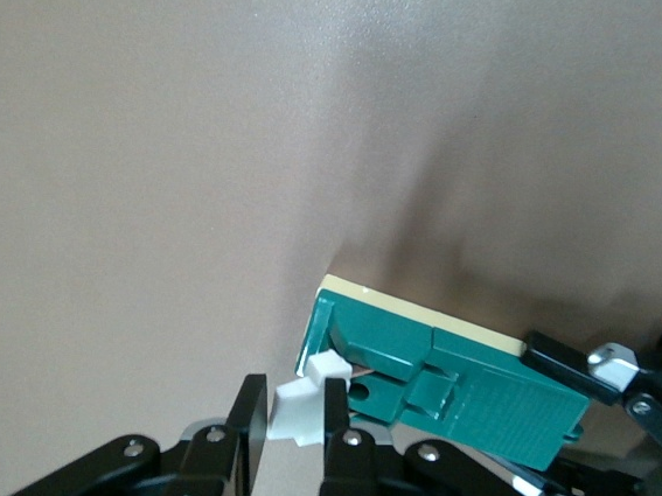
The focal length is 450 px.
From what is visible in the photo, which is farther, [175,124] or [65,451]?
[65,451]

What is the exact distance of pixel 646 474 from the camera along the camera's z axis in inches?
8.59

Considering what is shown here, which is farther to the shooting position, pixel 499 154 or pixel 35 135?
pixel 35 135

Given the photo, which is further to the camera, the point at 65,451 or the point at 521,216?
the point at 65,451

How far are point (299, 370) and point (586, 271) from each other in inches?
5.15

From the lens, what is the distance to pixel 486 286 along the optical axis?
0.201 meters

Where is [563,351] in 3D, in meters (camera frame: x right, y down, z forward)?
(0.097, 0.043, 0.189)

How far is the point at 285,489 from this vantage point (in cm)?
27.1

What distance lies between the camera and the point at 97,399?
0.910 ft

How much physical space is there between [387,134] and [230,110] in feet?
0.228

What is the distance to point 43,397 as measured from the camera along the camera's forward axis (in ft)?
0.942

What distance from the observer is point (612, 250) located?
18.5 centimetres

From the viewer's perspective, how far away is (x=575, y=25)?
160 millimetres

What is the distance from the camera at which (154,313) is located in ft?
0.803

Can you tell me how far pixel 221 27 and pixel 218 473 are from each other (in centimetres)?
16.7

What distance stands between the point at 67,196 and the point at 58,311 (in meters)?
0.072

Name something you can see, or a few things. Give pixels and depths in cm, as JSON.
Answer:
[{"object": "green block", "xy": [462, 396], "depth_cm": 18.9}]

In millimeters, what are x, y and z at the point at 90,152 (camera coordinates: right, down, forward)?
(-118, -47, 219)
